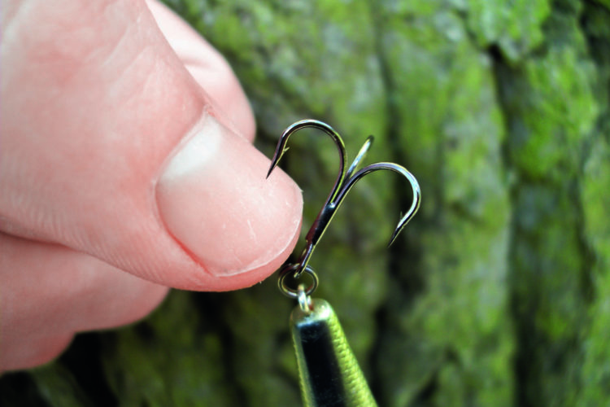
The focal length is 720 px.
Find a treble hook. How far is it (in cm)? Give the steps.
Position in the image: (337, 197)
Endpoints: (293, 296), (369, 137)
Size in the image = sqrt((369 - 293)^2 + (296 - 137)^2) = 176 px
Actual size: about 2.2 cm
Distance = focal length * actual size / size in the image = 720 * 2.2 / 176 = 9.0 cm
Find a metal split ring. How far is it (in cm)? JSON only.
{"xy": [296, 275], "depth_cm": 9.5}
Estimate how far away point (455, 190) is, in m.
0.107
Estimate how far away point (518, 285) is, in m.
0.113
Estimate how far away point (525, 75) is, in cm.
10.8
